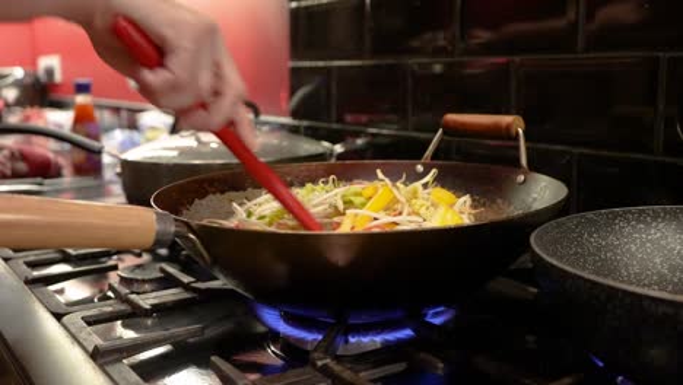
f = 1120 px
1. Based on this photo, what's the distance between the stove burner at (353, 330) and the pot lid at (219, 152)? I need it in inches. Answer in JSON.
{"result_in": 15.0}
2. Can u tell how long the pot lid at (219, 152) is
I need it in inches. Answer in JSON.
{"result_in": 9.0}
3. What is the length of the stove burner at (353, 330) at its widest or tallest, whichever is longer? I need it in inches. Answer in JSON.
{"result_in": 6.0}
